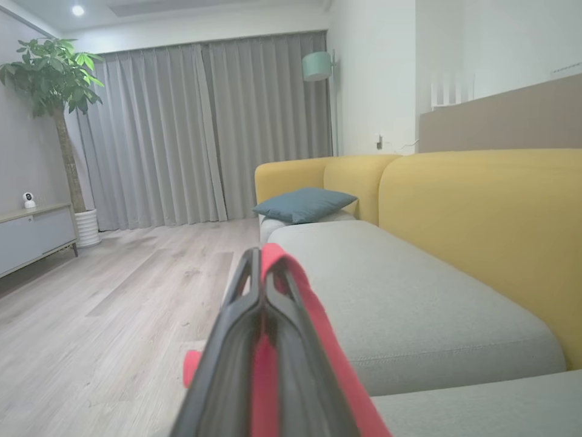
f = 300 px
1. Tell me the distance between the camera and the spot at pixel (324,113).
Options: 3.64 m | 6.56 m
3.64 m
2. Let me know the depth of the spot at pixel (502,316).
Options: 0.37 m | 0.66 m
0.66 m
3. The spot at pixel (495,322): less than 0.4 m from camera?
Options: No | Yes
No
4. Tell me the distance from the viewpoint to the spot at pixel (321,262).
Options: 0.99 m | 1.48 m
0.99 m
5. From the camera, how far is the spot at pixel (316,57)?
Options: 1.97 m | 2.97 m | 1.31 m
2.97 m
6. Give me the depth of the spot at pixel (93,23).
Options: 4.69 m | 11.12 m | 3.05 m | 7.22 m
3.05 m
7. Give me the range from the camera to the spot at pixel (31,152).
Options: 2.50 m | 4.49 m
2.50 m
